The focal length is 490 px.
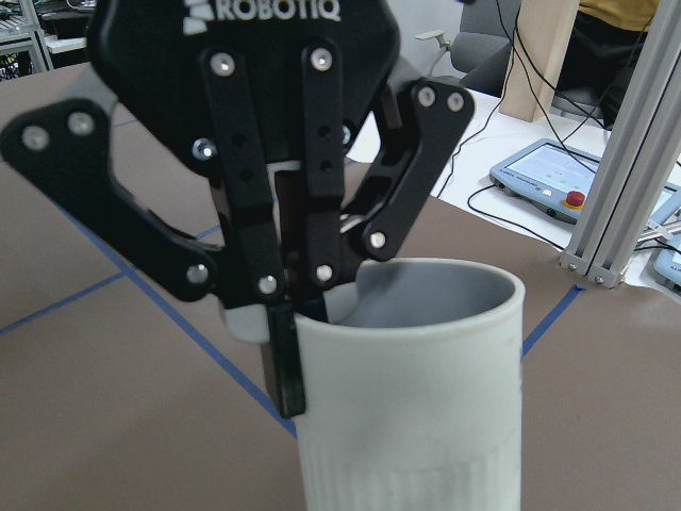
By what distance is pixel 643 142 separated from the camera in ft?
1.56

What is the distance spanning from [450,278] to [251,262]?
0.250 ft

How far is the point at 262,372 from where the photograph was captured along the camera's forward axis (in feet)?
1.56

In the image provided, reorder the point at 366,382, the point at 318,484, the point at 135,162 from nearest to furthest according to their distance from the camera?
the point at 366,382
the point at 318,484
the point at 135,162

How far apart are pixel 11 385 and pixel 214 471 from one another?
22.2cm

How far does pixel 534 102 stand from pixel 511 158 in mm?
275

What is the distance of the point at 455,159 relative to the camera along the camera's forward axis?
1.05 m

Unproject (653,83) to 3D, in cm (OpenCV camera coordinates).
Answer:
(28.6, -15.6, 44.9)

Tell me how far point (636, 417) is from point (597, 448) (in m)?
0.06

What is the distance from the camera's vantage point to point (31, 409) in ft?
1.44

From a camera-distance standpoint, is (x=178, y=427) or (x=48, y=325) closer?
(x=178, y=427)

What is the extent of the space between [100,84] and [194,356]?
1.338 feet

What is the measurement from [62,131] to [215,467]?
1.147ft

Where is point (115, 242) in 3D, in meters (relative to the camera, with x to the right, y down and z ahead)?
(-0.058, -0.003, 0.126)

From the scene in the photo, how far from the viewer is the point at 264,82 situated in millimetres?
128

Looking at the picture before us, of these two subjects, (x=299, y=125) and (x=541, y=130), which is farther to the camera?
(x=541, y=130)

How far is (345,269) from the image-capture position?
150mm

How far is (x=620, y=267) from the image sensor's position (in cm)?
54.9

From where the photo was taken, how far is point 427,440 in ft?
0.46

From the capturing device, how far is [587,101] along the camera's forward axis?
1.41 m

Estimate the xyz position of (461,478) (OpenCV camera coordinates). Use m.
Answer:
(0.035, 0.066, 0.145)

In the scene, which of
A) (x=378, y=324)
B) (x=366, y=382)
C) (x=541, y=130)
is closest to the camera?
(x=366, y=382)
